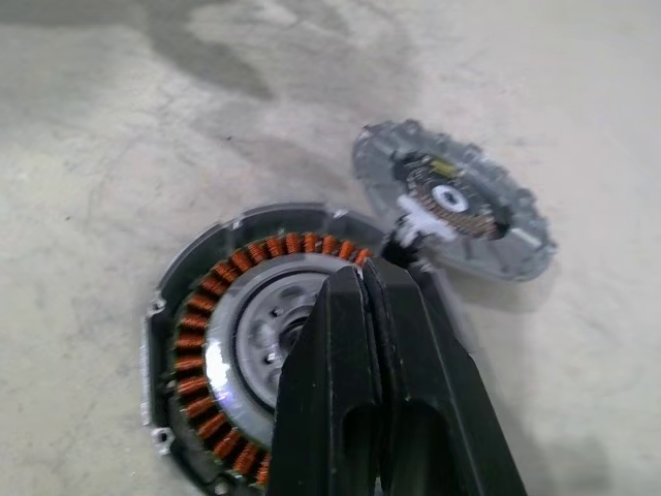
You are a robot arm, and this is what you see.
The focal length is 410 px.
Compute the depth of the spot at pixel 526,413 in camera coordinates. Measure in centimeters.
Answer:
Approximately 14.4 cm.
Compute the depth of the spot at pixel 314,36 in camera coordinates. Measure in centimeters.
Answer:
Approximately 23.8 cm.
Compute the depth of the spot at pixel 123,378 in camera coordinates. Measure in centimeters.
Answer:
Approximately 12.6 cm.
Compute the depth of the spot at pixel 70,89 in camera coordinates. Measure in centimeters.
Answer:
Approximately 18.2 cm.
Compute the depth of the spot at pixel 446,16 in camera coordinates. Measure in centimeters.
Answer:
Approximately 27.7 cm.
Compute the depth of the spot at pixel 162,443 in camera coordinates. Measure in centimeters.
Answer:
Approximately 9.5 cm.
